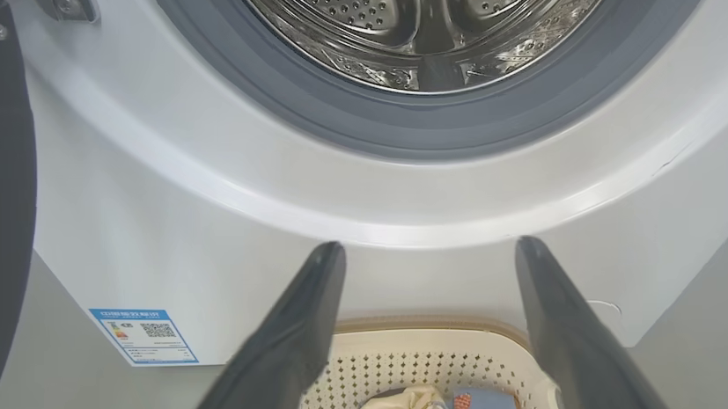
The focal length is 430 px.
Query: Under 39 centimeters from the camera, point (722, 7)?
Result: yep
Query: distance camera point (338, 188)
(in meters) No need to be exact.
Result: 0.34 meters
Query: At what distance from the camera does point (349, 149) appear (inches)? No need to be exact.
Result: 12 inches
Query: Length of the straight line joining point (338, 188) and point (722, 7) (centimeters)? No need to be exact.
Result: 28 centimeters
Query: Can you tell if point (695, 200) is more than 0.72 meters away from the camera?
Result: nope
